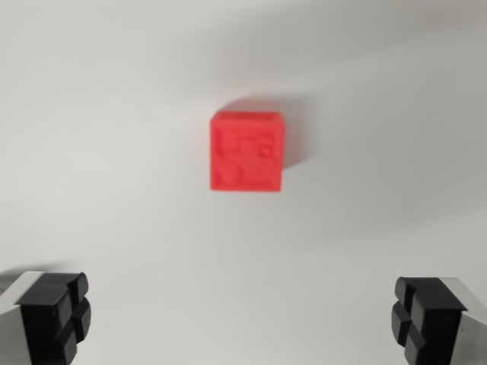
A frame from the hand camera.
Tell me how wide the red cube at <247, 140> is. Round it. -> 5 cm.
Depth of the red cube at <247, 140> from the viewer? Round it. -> 28 cm.
